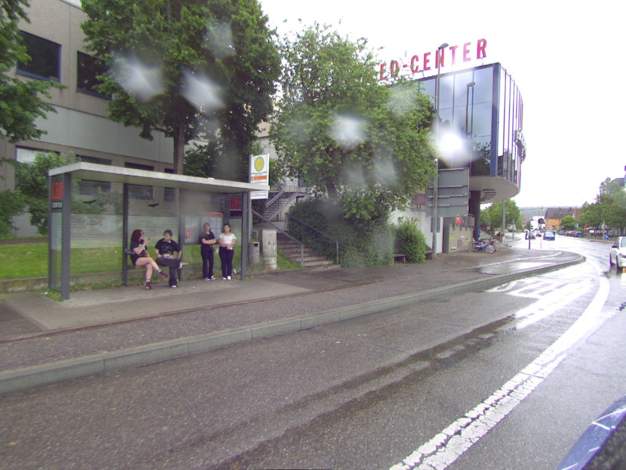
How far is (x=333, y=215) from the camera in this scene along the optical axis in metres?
16.3

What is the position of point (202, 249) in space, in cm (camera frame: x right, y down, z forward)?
(-297, 38, 1027)

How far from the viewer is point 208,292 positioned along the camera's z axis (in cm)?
859

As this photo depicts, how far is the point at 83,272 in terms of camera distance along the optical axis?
865cm

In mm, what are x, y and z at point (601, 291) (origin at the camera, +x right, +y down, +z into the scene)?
(7580, 1425, 10665)

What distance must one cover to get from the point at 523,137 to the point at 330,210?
19.9 m

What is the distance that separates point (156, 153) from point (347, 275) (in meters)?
14.0

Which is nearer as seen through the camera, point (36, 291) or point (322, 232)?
point (36, 291)

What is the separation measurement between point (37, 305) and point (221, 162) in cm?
1437

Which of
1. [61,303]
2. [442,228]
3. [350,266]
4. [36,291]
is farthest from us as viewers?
[442,228]

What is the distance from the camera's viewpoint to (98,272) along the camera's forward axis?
29.1 ft

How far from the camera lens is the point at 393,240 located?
57.3 feet

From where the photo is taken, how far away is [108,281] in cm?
881

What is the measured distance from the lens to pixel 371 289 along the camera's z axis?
982 centimetres

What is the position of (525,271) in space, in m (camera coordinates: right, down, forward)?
(8.20, 1.36, 15.46)

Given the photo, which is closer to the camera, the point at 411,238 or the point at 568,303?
the point at 568,303

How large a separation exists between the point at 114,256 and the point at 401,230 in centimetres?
1403

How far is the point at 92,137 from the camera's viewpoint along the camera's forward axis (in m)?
18.2

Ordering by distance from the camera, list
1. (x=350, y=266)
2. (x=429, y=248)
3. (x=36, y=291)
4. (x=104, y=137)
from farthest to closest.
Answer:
1. (x=429, y=248)
2. (x=104, y=137)
3. (x=350, y=266)
4. (x=36, y=291)

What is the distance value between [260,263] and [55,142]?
39.4ft

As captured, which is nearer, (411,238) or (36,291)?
(36,291)

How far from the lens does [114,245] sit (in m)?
8.77

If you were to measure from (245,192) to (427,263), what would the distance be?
11501mm
